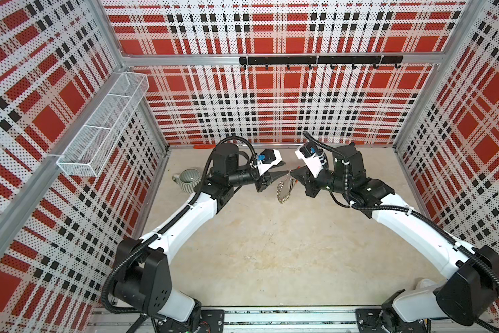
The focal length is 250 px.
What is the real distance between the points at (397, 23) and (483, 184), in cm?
60.0
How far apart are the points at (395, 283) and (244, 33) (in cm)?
100.4
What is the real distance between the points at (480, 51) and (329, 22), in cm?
49.0
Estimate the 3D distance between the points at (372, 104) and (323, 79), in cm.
27.1
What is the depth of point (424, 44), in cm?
89.8
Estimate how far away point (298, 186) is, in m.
1.090
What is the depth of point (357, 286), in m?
0.826
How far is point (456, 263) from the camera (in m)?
0.423
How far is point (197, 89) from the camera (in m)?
1.046
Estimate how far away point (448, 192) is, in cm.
93.0
